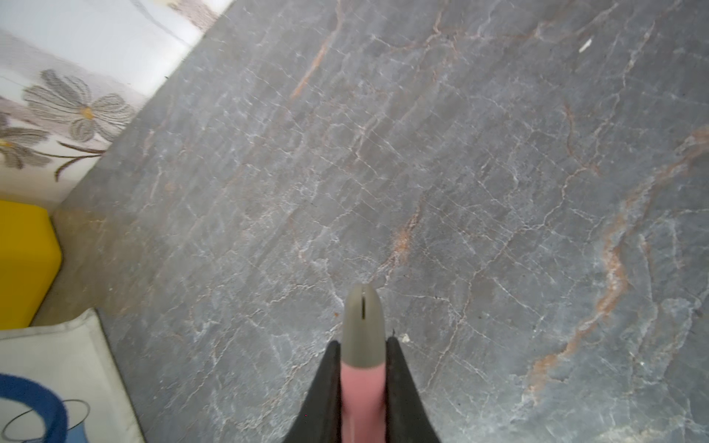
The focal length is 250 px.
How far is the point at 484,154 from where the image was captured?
16.5 cm

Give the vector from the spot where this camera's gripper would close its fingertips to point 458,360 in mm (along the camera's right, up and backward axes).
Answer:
(59, -32, -57)

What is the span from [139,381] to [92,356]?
8.1cm

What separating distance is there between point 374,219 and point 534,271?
10.3cm

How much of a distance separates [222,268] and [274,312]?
0.074m

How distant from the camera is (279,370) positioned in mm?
198

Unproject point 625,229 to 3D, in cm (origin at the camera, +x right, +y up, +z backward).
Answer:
(14.1, -0.7, -13.2)

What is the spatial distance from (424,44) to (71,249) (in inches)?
20.78

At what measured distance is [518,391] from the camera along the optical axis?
0.453 ft

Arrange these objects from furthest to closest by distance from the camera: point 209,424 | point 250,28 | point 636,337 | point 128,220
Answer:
point 128,220
point 250,28
point 209,424
point 636,337

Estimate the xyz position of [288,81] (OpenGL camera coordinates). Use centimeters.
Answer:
(-7.0, 12.3, -24.6)

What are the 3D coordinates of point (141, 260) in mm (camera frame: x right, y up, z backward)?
(-256, -49, -292)

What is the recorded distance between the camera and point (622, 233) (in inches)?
5.19

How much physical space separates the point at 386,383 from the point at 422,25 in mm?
229

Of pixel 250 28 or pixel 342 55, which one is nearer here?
pixel 342 55

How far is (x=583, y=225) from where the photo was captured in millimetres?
139

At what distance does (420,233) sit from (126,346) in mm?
344

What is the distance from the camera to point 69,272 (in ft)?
1.158

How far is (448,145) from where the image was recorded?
17.5cm

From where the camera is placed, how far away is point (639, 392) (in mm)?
120

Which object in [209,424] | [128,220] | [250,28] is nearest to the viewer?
[209,424]

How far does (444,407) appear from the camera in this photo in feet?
0.494

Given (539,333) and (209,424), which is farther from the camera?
(209,424)

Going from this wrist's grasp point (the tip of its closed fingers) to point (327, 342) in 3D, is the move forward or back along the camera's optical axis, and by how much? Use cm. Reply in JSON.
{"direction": "forward", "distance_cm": 9.1}

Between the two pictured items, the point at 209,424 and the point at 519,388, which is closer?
the point at 519,388

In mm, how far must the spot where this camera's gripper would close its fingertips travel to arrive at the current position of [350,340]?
14

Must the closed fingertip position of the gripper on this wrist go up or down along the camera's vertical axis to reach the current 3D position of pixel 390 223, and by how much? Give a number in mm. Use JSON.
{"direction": "up", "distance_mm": 45}
